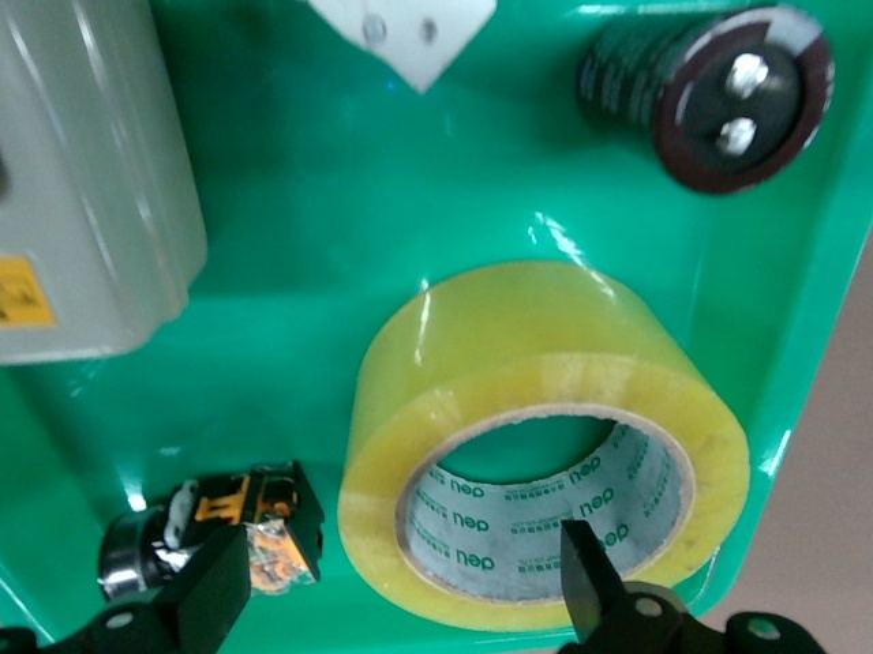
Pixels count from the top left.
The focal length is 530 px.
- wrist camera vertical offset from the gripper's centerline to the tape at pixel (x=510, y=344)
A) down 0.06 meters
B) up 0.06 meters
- B
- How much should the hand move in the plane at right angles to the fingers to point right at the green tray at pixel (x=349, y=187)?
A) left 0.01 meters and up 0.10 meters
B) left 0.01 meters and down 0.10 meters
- A
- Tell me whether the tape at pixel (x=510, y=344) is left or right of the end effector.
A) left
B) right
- B
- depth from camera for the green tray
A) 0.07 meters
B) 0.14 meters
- B
